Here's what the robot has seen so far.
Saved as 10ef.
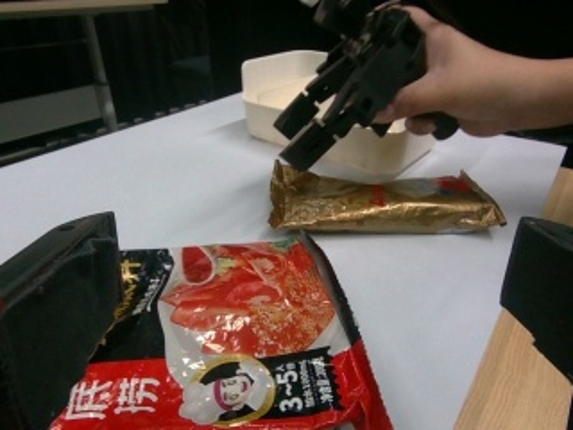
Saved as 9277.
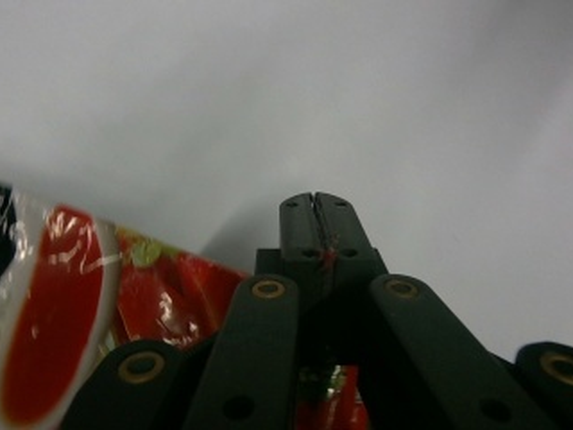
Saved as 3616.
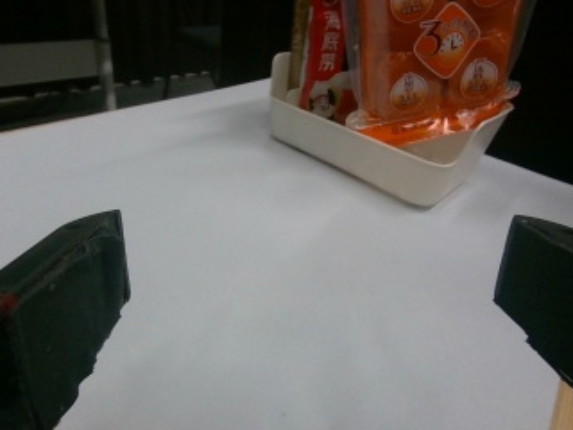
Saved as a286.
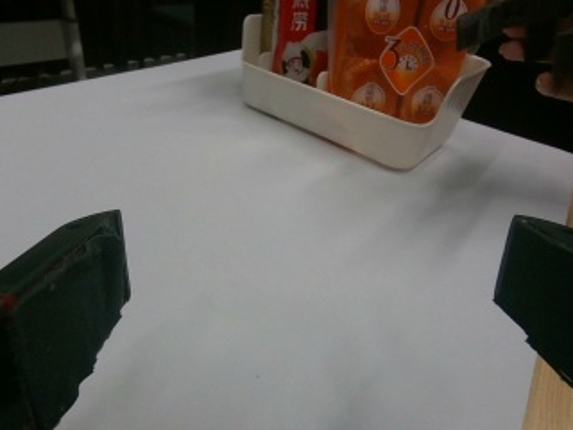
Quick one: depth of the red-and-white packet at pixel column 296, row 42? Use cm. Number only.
39.2
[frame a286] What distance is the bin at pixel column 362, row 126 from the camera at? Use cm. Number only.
36.5
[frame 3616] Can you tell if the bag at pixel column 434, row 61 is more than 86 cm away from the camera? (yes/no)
no
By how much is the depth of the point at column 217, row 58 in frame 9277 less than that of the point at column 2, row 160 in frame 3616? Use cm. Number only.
20.1
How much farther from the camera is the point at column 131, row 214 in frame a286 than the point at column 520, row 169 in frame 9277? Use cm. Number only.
11.4
